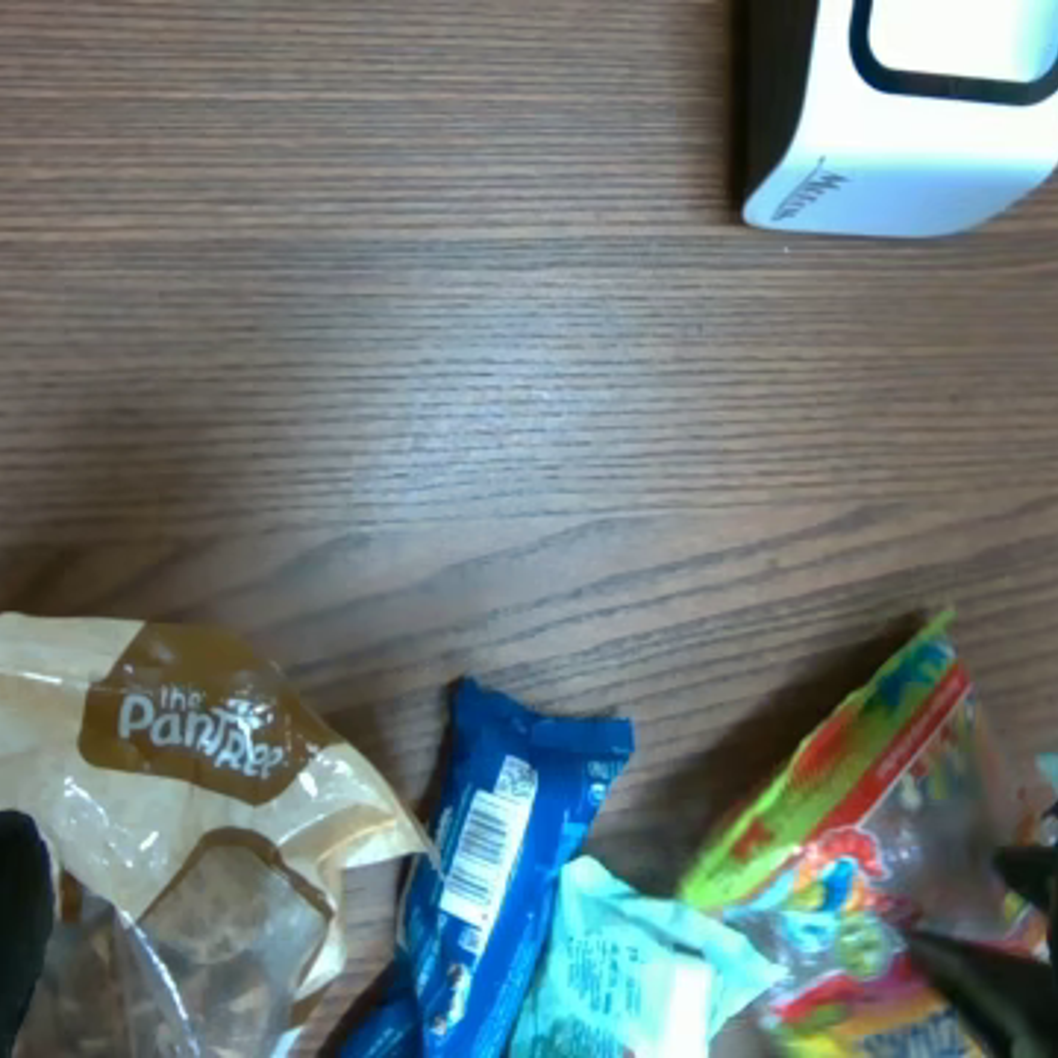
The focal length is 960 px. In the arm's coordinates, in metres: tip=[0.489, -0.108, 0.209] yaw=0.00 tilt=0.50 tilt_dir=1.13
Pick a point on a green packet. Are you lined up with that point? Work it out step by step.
Green packet: at (648, 974)
Where the gripper would land: (383, 630)
Error right in the image ~ 0.077 m
Error up in the image ~ -0.100 m
Image right, in the arm's axes = (cos(yaw), sin(yaw)) = (cos(0.00), sin(0.00)) = (1.000, 0.000)
Image up, in the arm's axes = (-sin(yaw), cos(yaw)) = (0.000, 1.000)
Move = error right * image right + error up * image up = 0.077 * (1.000, 0.000) + (-0.100) * (0.000, 1.000) = (0.077, -0.100) m
New position = tip + move = (0.489, -0.108) + (0.077, -0.100) = (0.566, -0.208) m
Length of the move = sqrt(0.077**2 + (-0.100)**2) = 0.126 m
Lined up (within 0.02 m)? 0.126 >= 0.02, so no
